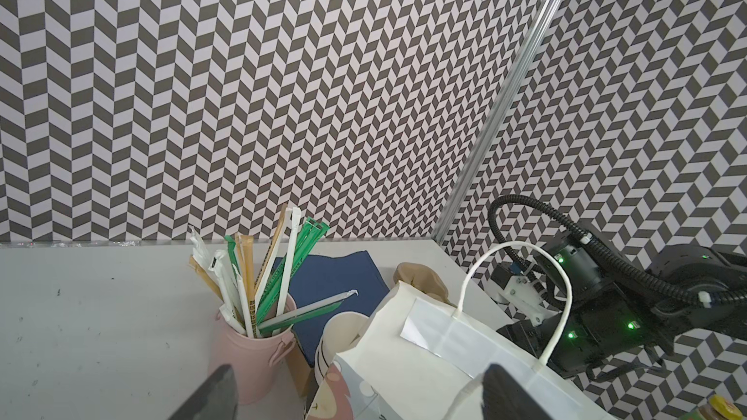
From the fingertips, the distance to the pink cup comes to thirty-four centimetres.
